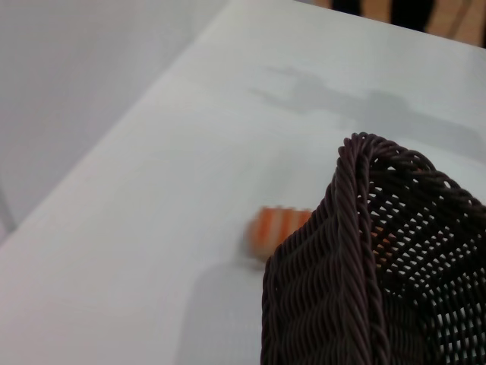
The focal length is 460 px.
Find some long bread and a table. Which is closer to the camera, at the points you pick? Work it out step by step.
Long bread: pixel (277, 229), depth ≈ 49.9 cm
Table: pixel (153, 191), depth ≈ 55.9 cm
Comparison: 49.9 < 55.9
Answer: long bread
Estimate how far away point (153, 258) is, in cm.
50.1
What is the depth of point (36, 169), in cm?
51.2
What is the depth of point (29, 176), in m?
0.510
